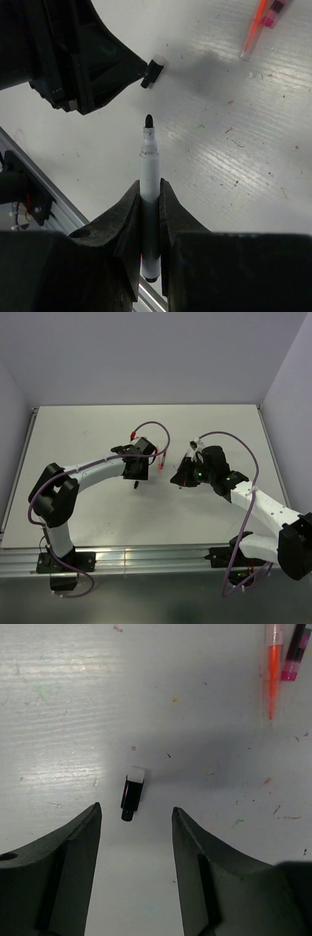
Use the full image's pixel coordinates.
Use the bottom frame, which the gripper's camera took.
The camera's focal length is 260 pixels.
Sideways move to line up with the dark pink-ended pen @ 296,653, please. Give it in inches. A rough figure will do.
right 4 inches
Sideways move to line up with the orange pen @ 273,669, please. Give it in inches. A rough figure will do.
right 3 inches
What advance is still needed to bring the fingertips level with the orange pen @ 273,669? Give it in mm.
76 millimetres
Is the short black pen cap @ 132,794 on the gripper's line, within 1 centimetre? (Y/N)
N
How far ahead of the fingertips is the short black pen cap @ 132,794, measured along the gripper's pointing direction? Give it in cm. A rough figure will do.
3 centimetres
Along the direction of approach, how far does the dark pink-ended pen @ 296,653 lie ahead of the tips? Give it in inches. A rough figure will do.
3 inches
